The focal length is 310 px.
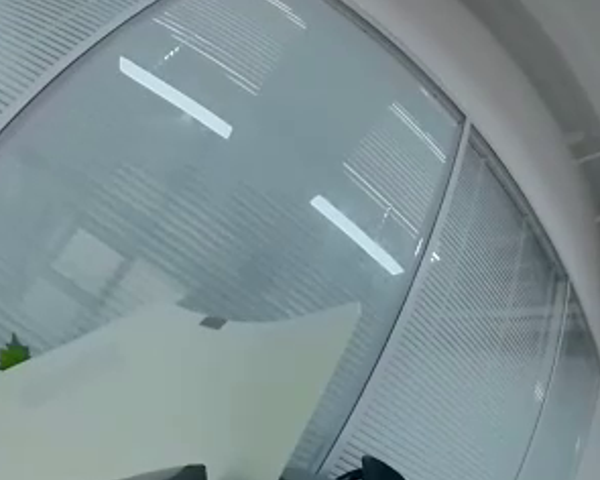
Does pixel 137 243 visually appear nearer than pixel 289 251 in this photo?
Yes

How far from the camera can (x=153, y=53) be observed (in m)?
0.70

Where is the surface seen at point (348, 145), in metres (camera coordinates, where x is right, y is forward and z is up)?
(0.141, 0.900, 0.270)

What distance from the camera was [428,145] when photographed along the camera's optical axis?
3.578 ft

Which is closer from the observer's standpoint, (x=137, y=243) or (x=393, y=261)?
(x=137, y=243)

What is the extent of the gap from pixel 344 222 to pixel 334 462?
0.61 metres

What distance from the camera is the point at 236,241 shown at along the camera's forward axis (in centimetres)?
66.8

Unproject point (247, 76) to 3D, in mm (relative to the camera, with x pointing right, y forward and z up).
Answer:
(-125, 806, 447)

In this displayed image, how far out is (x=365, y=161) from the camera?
0.91 meters

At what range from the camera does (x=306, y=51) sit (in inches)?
36.94

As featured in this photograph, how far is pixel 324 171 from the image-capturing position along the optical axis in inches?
32.75

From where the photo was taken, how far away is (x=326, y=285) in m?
0.75

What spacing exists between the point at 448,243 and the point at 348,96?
55.0cm

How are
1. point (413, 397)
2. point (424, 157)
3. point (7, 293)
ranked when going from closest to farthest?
point (7, 293) < point (413, 397) < point (424, 157)

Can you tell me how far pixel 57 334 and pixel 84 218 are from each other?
24.2cm

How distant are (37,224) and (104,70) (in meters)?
0.42

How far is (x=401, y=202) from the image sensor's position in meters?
0.94
